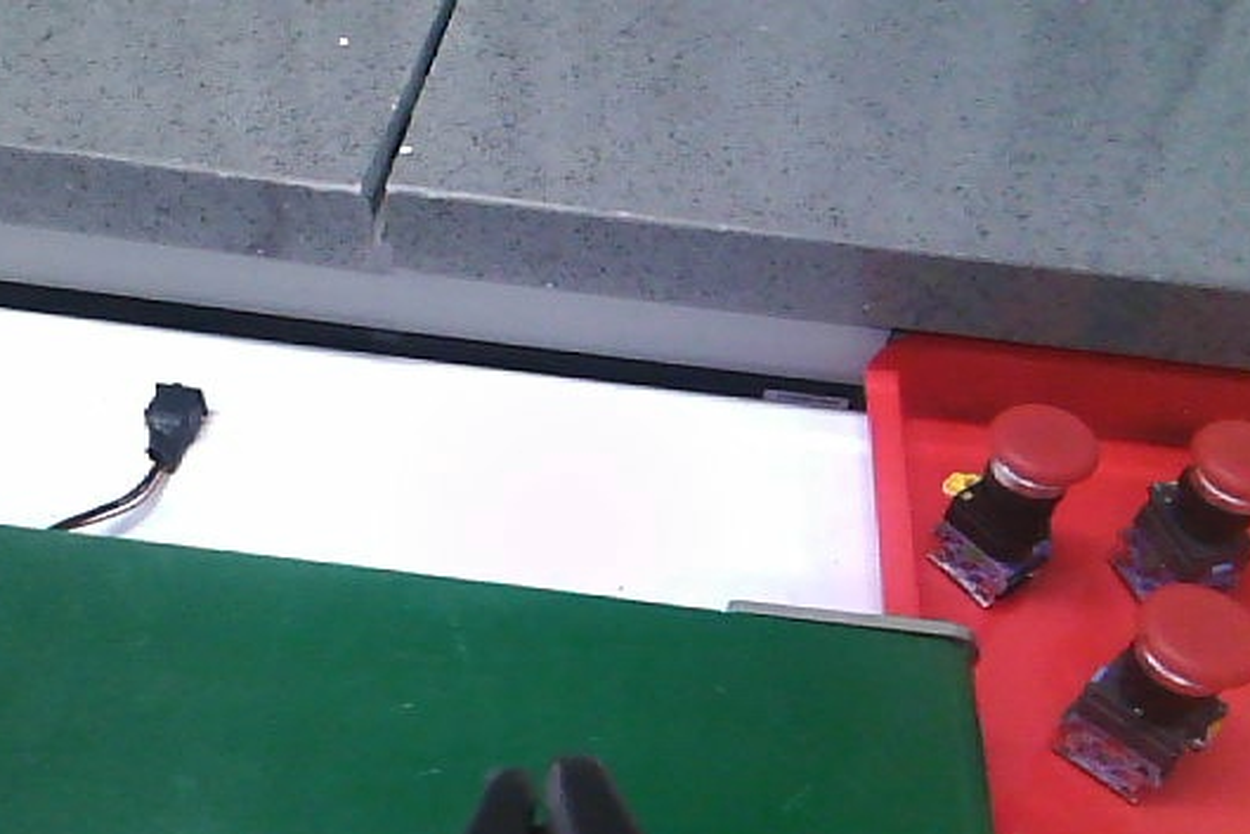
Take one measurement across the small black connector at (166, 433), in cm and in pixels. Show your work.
True size ≈ 3.7 cm
Edge pixels: (153, 462), (188, 387)
Size in the image = sqrt((188 - 153)^2 + (462 - 387)^2) = 83 px
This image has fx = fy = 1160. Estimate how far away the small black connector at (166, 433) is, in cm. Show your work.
Distance from the camera = focal length * true size / size in the image = 1160 * 3.7 / 83 = 51.7 cm
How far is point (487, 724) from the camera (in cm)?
34.0
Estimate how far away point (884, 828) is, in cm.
32.6
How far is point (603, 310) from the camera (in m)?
0.51
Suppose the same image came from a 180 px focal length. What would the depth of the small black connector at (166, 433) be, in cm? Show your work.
Distance from the camera = focal length * true size / size in the image = 180 * 3.7 / 83 = 8.0 cm
